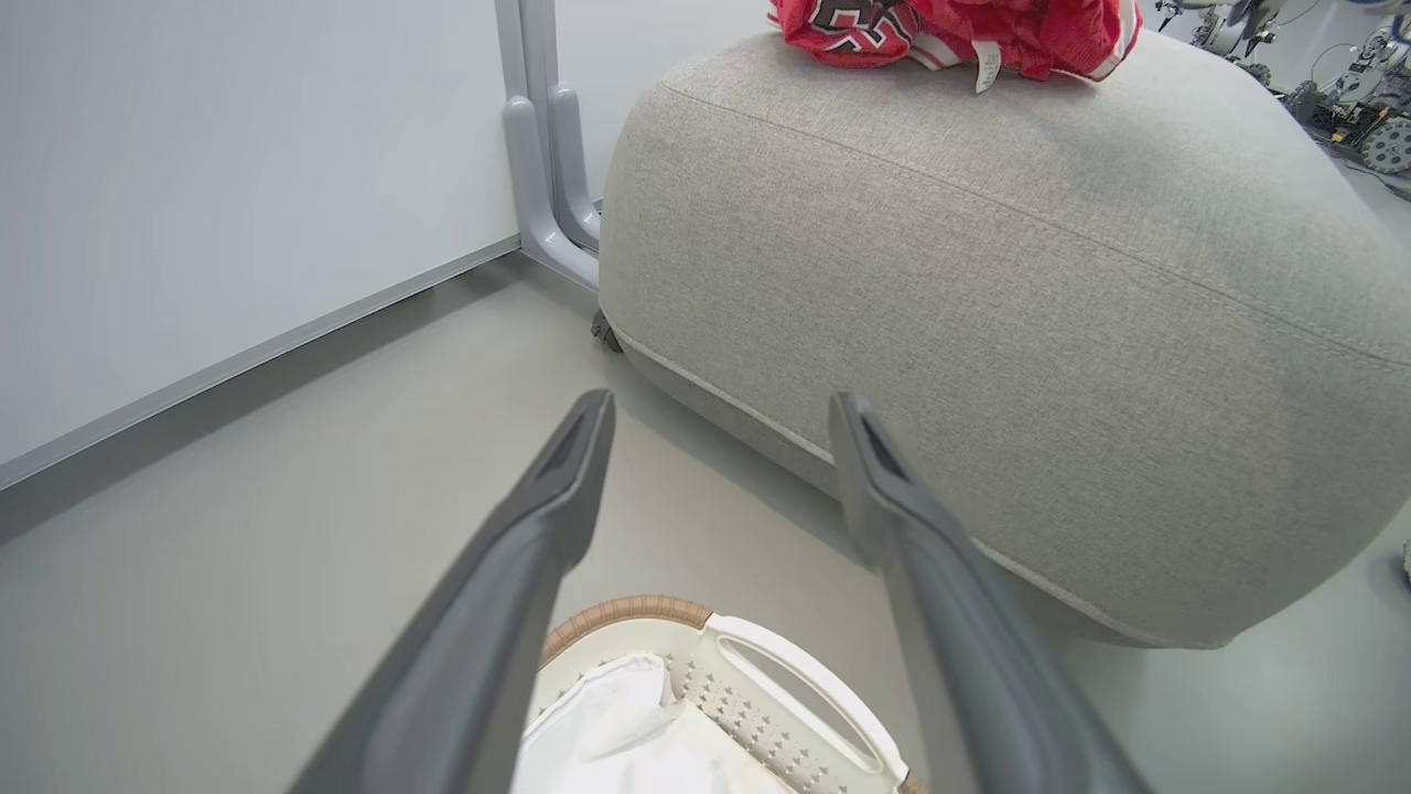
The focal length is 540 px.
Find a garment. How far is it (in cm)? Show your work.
Pixel: (1051, 34)
Edges: (786, 40), (1134, 40)
Span in the image = 1134 - 786 = 348 px
True span ≈ 22.8 cm
Depth = focal length · true span / span in the image = 540 · 22.8 / 348 = 35.4 cm
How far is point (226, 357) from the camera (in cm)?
51.0
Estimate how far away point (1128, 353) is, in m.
0.289
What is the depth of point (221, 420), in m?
0.550
